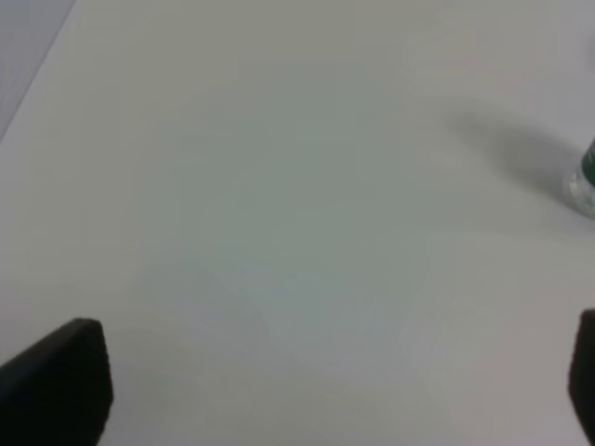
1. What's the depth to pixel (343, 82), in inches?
approximately 17.0 in
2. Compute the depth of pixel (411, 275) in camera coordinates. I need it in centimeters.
approximately 34.7 cm
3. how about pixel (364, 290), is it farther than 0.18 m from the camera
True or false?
true
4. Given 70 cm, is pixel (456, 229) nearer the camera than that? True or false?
true
